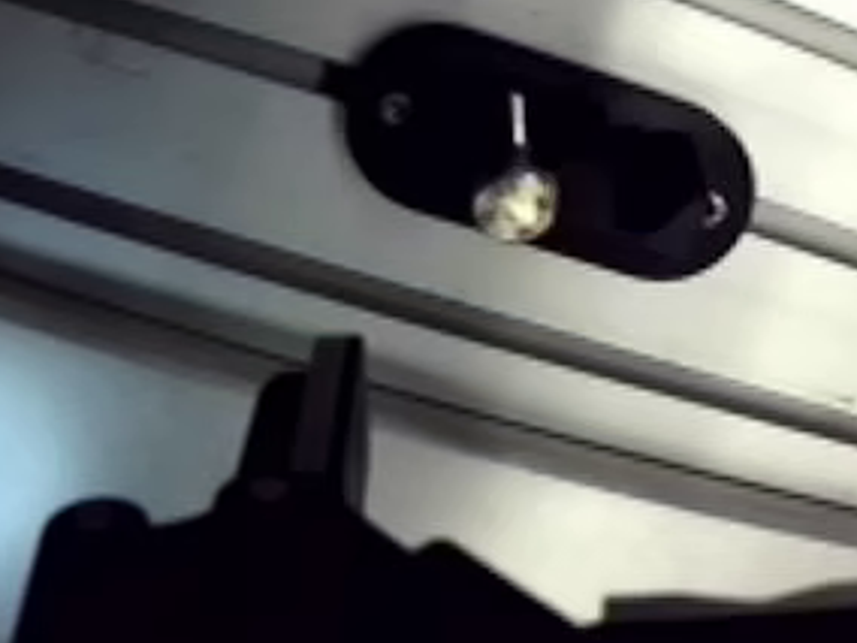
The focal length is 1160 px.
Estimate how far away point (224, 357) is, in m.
0.29
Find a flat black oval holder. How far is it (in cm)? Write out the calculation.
Location: (638, 149)
Edge pixels: (325, 80), (749, 221)
Size in the image = √((749 − 325)² + (221 − 80)²) = 447 px
Actual size ≈ 11.2 cm
Distance = focal length × actual size / size in the image = 1160 × 11.2 / 447 = 29.1 cm
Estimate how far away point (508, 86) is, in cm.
27.2
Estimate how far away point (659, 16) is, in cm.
27.8
